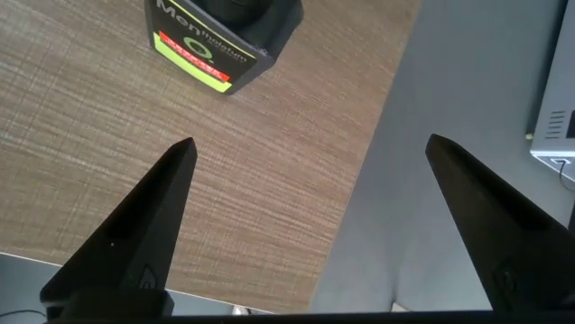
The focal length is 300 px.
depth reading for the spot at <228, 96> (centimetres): 22
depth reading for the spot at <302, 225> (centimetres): 26
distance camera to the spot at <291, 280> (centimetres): 25
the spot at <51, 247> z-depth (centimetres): 18
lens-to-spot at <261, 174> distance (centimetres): 24
